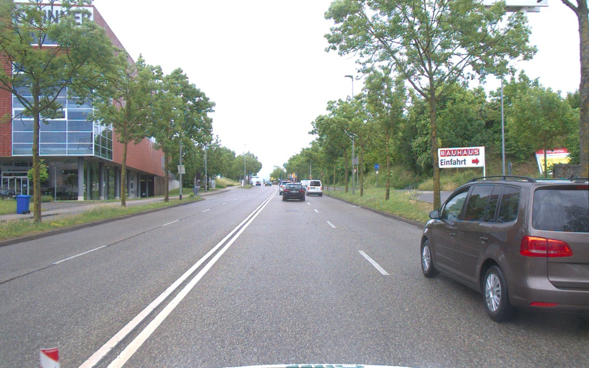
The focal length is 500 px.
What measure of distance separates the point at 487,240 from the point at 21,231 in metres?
14.9

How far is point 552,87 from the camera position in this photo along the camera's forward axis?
2941 centimetres

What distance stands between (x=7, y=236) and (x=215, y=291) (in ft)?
35.7

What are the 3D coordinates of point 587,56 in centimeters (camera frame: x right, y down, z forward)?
(563, -231, 966)

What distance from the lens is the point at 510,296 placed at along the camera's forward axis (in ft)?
17.7

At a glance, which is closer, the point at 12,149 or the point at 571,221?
the point at 571,221

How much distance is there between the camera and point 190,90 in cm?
3695

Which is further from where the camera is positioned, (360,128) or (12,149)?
(12,149)

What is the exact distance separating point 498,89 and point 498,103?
6.30 feet

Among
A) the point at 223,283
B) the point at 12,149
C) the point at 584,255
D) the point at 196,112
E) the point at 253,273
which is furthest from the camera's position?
the point at 12,149

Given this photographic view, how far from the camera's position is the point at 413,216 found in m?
20.4

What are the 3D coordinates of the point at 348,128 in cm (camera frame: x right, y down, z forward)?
(408, -416, 4154)

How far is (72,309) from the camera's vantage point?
20.3ft

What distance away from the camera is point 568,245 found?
4541mm

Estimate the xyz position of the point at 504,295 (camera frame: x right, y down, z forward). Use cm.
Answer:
(229, 122, 553)

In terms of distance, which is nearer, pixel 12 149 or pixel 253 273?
pixel 253 273

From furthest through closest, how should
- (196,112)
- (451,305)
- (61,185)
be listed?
(61,185) > (196,112) > (451,305)

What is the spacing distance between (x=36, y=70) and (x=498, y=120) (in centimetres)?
4208

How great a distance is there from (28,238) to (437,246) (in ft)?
42.1

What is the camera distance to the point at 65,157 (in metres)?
46.5

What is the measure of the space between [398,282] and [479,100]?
49.0 metres

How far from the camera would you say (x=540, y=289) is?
4766 millimetres

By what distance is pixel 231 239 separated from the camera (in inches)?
522
